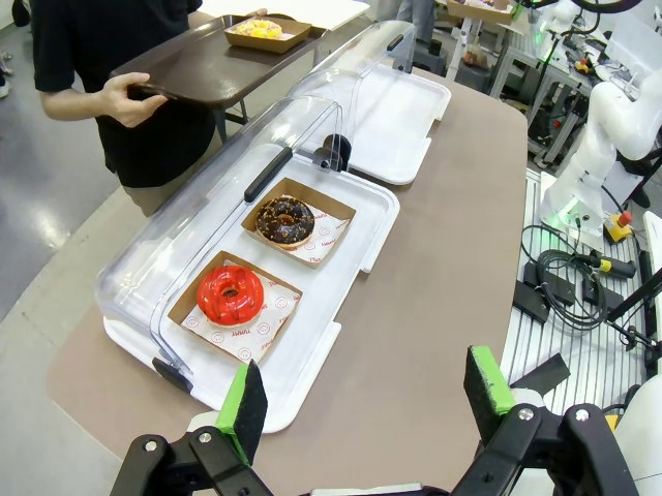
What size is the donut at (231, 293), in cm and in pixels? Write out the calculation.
Real size: about 9.3 cm
Edges: (197, 296), (263, 296)
Size in pixels = 263 - 197 = 66 px
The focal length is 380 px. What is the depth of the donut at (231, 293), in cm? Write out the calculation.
Depth = focal length * real size / size in pixels = 380 * 9.3 / 66 = 53.5 cm
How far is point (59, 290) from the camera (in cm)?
138.2
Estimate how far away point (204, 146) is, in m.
0.817
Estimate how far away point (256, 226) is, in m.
0.579
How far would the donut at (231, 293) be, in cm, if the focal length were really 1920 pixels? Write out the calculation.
Depth = focal length * real size / size in pixels = 1920 * 9.3 / 66 = 270.5 cm
